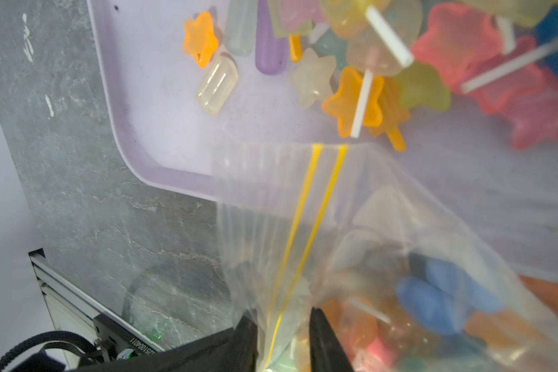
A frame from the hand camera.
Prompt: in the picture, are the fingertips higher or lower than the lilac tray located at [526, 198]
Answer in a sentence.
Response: In the picture, the fingertips appear lower than the lilac tray located at [526, 198].

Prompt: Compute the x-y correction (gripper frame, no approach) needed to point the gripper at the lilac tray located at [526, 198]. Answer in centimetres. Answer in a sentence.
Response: The in-plane displacement from the gripper axis to the lilac tray located at [526, 198] amounts to 8.2 cm to the right and 5.3 cm up.

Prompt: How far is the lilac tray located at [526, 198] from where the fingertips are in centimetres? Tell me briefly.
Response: About 9.8 cm from the lilac tray located at [526, 198].

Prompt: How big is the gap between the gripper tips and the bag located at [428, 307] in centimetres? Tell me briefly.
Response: About 5.7 cm from the bag located at [428, 307].

